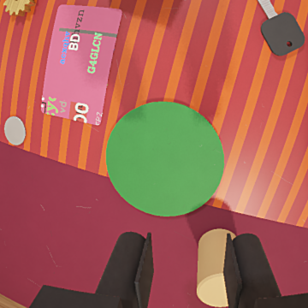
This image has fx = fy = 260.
I'm checking: the cylinder located at <212, 268> further than 0.06 meters from the camera? Reply YES or NO.
Answer:
YES
I'm checking: the coaster located at <164, 158> further than 0.1 meters from the camera? Reply YES or NO.
Answer:
YES
I'm checking: the key located at <280, 30> further than 0.2 meters from the camera? Reply YES or NO.
Answer:
NO
I'm checking: the coin located at <15, 130> further than 0.1 meters from the camera? Reply YES or NO.
Answer:
YES
